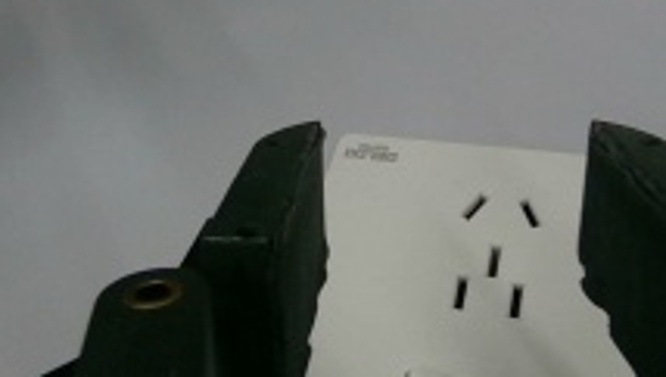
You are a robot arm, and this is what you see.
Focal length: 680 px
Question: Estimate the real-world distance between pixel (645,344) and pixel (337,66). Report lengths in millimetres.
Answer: Approx. 173 mm

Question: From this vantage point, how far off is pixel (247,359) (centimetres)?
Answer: Approx. 7.8 cm

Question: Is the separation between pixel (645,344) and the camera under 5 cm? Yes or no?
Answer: No

